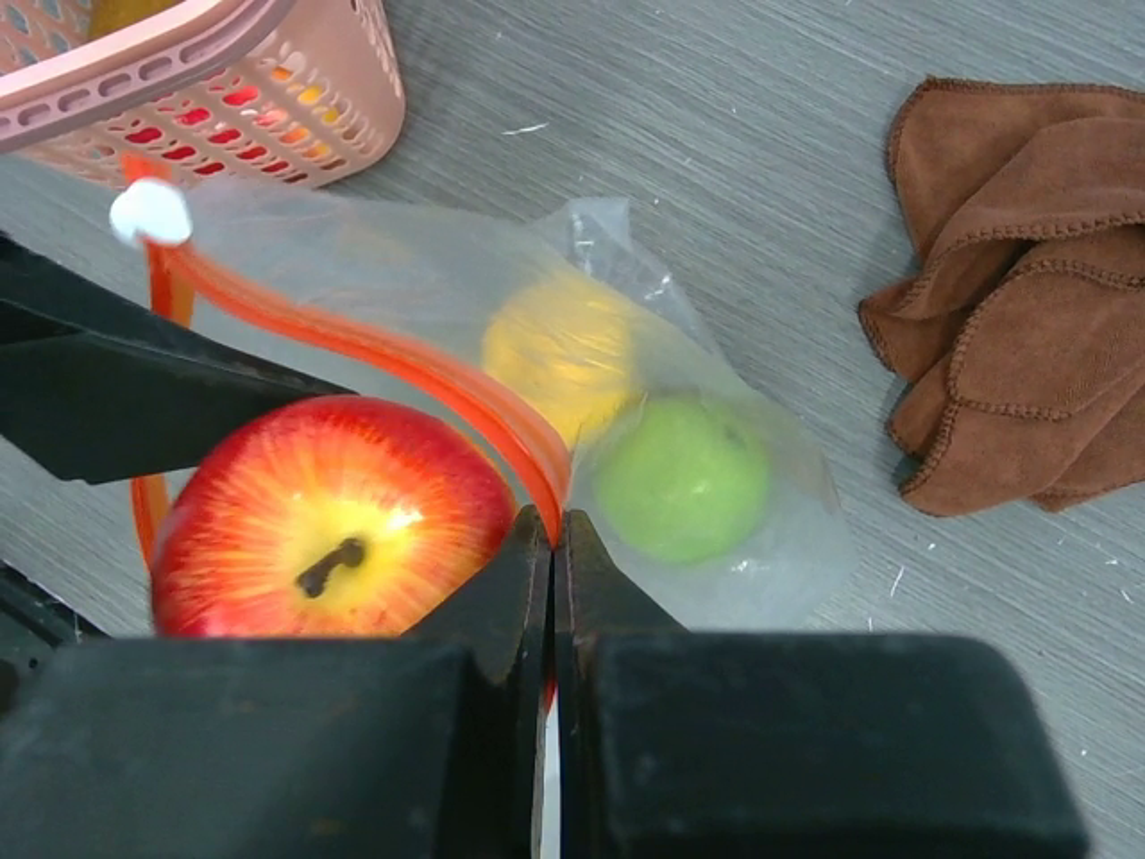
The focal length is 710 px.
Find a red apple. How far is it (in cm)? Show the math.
Position in the image: (344, 510)
Opposite edges: (166, 518), (513, 513)
Size in pixels = √((513 − 166)² + (518 − 513)²) = 347 px
True size ≈ 6.7 cm
Depth = focal length × true size / size in pixels = 710 × 6.7 / 347 = 13.7 cm
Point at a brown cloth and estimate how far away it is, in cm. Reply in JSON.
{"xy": [1015, 331], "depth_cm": 31.0}
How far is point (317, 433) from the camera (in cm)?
13.9
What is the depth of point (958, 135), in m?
0.356
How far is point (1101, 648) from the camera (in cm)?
34.9
